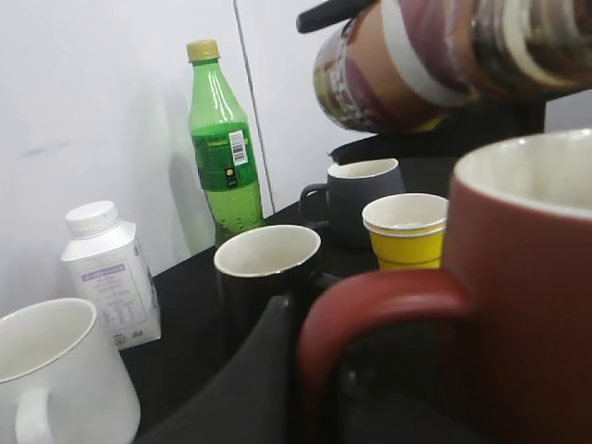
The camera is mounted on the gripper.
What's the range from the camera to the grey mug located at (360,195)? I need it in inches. The grey mug located at (360,195) lies at roughly 18.3 inches from the camera.
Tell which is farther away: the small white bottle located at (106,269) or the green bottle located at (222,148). Comparing how far the small white bottle located at (106,269) and the green bottle located at (222,148) are from the camera, the farther is the green bottle.
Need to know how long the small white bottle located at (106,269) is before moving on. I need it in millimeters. The span of the small white bottle located at (106,269) along its longest direction is 125 millimeters.
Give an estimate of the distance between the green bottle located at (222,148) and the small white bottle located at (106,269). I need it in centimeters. Measured point to point, the green bottle located at (222,148) and the small white bottle located at (106,269) are 15.7 centimeters apart.
